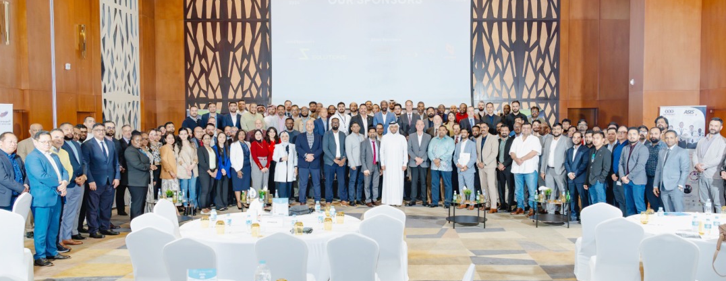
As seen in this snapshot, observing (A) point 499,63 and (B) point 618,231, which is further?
(A) point 499,63

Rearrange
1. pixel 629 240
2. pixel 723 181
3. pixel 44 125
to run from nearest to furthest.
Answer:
pixel 629 240
pixel 723 181
pixel 44 125

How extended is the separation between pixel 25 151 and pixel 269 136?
3.74 meters

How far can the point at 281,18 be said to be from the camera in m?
13.8

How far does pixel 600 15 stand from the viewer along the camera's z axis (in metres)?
13.5

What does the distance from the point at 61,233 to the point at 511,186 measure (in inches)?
265

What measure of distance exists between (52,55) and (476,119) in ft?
25.0

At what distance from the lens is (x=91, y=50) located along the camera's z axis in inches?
446

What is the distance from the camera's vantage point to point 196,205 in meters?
10.0

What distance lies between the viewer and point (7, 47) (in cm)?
919

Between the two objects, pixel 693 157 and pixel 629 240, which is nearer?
pixel 629 240

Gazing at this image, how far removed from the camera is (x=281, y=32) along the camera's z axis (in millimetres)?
13820

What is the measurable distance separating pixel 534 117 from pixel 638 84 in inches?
84.0

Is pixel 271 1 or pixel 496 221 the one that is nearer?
pixel 496 221

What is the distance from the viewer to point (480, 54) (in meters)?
13.8

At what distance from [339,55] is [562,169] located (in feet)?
21.4

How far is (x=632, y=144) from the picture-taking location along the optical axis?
796 centimetres

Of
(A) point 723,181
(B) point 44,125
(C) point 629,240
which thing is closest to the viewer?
(C) point 629,240

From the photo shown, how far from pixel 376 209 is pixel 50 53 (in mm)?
7476

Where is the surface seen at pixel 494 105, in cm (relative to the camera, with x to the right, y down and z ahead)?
(312, -82, 1380)

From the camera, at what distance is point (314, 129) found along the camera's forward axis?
11.0 metres

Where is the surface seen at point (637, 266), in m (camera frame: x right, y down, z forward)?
(2.06, 0.94, 4.34)

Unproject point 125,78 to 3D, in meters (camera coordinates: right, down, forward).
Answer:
(-5.06, -1.33, 12.61)
